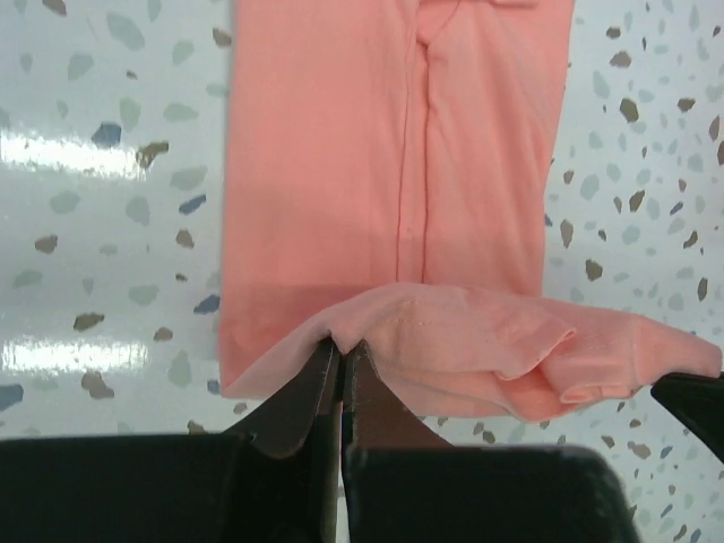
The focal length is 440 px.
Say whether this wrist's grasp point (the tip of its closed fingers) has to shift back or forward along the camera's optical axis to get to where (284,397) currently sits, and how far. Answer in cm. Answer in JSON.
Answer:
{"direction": "back", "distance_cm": 5.4}

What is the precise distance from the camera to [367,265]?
0.28 meters

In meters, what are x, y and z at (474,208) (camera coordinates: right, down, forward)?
(0.071, -0.045, 0.296)

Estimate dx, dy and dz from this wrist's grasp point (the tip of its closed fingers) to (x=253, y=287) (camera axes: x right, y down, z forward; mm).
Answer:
(-59, -17, 108)

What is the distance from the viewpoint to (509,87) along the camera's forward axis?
290 millimetres

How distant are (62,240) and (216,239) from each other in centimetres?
7.6

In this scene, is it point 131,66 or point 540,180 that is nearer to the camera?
point 131,66

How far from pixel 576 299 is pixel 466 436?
13.5 cm

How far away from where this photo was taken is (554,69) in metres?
0.31

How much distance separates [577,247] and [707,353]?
0.494 ft

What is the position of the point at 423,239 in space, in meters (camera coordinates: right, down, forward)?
(0.036, -0.024, 0.290)

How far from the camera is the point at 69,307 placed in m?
0.23

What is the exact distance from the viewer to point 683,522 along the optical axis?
0.41 meters

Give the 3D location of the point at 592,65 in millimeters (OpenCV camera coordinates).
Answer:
(166, -156, 324)

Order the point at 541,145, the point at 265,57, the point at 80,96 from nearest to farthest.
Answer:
the point at 80,96 → the point at 265,57 → the point at 541,145

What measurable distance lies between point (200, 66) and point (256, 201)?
0.08 metres

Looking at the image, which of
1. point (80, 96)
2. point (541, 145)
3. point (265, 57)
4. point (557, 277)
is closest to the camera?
point (80, 96)

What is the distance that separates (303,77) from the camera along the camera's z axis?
254 millimetres

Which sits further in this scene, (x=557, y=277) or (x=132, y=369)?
(x=557, y=277)

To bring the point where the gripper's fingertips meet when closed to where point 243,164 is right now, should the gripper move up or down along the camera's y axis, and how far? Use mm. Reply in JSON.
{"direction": "up", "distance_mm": 87}

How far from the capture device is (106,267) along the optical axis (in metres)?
0.23

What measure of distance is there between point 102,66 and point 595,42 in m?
0.33

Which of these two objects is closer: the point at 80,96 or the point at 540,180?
the point at 80,96

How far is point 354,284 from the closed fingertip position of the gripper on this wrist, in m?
0.13

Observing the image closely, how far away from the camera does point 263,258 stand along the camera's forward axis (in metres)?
0.26

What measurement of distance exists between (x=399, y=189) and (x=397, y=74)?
0.07 meters

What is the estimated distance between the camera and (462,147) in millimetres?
289
